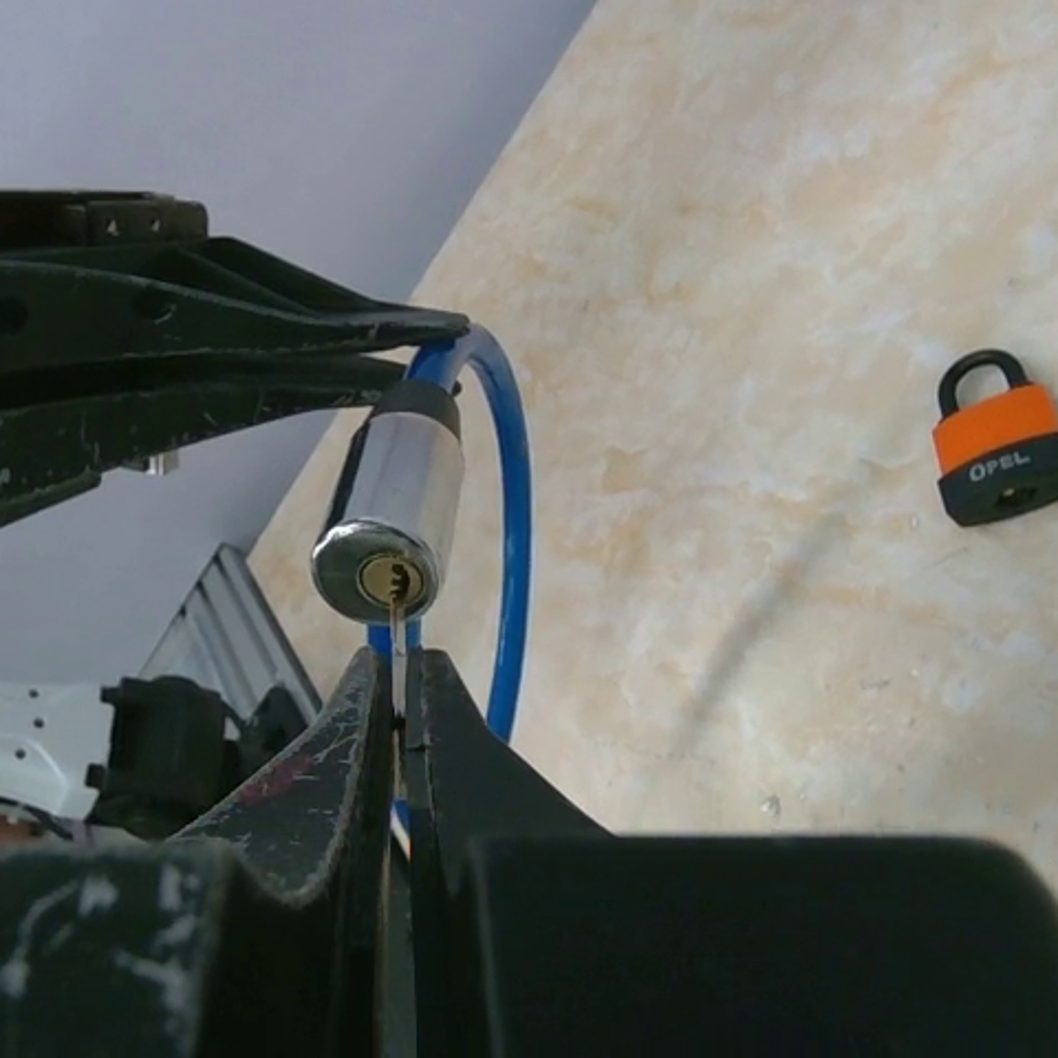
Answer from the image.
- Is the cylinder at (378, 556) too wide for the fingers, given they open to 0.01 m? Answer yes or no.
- Yes
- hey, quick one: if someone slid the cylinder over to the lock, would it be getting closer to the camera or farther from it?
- Farther
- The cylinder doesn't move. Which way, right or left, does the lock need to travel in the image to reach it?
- Left
